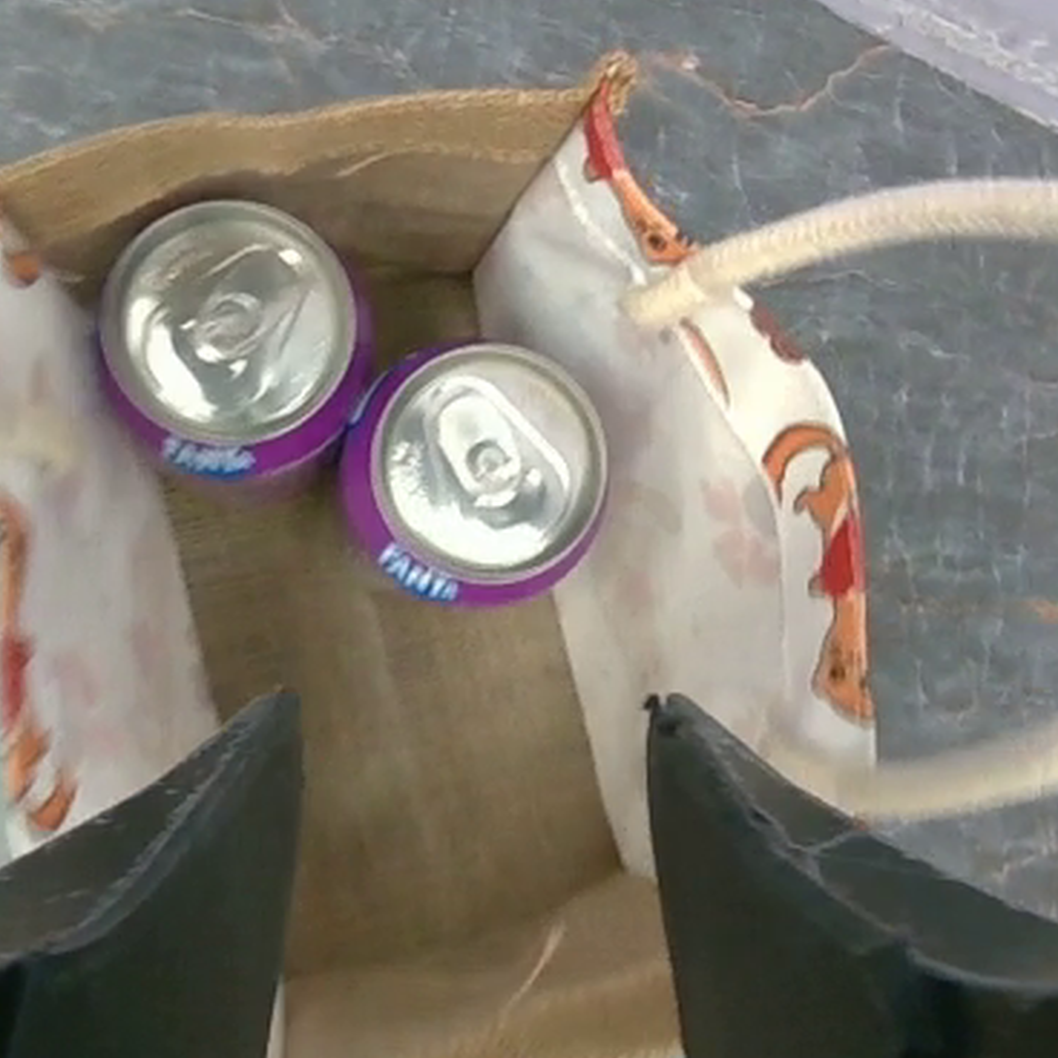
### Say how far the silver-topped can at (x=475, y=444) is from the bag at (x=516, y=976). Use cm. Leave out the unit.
12.9

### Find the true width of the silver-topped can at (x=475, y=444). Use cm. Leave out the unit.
6.3

